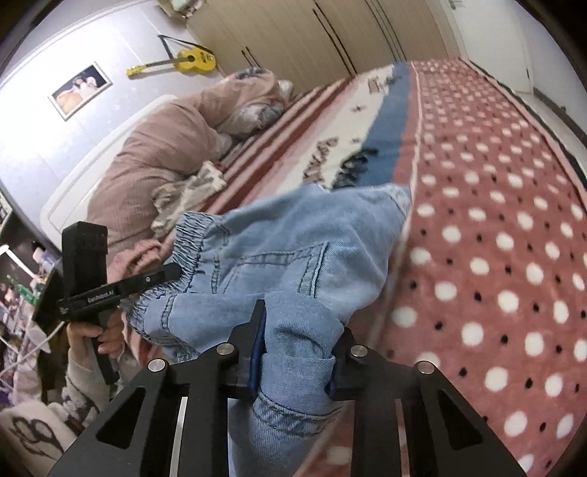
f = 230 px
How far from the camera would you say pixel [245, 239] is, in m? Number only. 0.203
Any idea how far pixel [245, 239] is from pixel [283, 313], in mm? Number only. 128
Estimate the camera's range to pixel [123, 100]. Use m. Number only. 1.160
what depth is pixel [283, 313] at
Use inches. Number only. 3.3
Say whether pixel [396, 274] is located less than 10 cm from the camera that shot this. no
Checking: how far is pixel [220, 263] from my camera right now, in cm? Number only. 21.2
